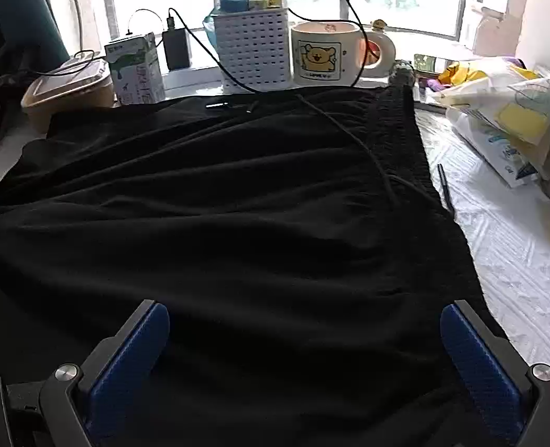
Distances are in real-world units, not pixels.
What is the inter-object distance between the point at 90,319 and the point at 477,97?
1.121ft

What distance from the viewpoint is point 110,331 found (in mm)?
172

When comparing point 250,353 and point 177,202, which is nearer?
point 250,353

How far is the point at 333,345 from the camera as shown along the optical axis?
0.497 ft

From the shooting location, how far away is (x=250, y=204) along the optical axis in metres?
0.235

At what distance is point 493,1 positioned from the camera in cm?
136.6

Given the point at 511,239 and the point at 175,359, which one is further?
the point at 511,239

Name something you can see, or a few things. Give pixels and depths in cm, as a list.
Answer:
- bear mug (325, 53): 37.3 cm
- milk carton (135, 74): 38.6 cm
- white basket (251, 52): 38.1 cm
- white quilted bed cover (518, 250): 19.4 cm

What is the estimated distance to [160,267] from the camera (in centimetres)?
19.8

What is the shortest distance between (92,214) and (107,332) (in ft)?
0.349

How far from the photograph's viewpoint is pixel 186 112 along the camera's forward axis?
0.363m

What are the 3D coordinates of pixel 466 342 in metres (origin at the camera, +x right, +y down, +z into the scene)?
(0.061, 0.039, 0.086)

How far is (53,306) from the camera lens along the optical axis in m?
0.178

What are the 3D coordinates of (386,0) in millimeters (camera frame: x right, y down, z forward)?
(673, -1409, 1598)

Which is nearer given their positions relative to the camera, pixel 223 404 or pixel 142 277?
pixel 223 404

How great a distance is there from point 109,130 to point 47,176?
4.23 inches

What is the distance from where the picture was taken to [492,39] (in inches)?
58.11

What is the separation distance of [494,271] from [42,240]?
1.095ft
